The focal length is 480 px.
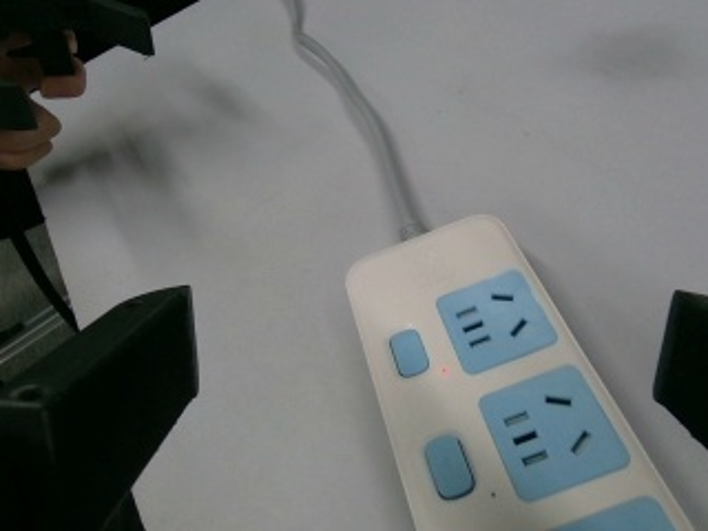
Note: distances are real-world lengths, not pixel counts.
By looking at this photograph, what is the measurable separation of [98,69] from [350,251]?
1.269 feet

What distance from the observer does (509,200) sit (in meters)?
0.234

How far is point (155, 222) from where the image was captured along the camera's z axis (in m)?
0.309

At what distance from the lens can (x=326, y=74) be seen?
0.352m

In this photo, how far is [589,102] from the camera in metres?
0.256

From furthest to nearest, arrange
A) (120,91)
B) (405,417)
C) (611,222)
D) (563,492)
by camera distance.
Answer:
(120,91)
(611,222)
(405,417)
(563,492)

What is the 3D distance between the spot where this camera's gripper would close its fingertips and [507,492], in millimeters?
70

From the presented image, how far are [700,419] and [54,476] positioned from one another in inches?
3.90

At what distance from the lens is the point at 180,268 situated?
0.277m

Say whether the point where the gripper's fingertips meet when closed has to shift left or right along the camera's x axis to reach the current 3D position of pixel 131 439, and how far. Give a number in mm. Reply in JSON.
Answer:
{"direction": "left", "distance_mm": 47}

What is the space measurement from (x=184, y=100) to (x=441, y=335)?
316 millimetres

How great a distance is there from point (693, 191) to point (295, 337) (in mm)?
192

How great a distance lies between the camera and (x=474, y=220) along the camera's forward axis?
0.651 ft

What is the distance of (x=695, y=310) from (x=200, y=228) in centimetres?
26.2

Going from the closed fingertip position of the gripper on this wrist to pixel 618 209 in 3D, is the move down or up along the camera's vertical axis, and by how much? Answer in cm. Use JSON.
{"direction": "up", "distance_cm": 3.4}

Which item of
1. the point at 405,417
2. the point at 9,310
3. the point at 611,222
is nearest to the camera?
the point at 405,417

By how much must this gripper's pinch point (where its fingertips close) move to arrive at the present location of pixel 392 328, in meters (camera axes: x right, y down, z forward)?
(0.001, 0.015, 0.069)

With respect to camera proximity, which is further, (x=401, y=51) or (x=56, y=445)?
(x=401, y=51)

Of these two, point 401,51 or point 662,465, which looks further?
point 401,51

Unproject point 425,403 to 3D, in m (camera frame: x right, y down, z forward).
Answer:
(0.024, 0.046, 0.160)

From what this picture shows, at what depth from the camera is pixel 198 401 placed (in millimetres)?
222

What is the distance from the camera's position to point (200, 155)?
33.7 centimetres

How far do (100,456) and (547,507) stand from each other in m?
0.118

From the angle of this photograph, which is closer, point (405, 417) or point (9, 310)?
point (405, 417)

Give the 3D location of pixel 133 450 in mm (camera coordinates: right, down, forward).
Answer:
(-33, 28, 73)

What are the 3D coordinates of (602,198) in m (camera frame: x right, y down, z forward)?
(0.116, -0.031, 0.218)

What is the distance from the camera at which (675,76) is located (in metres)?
0.248
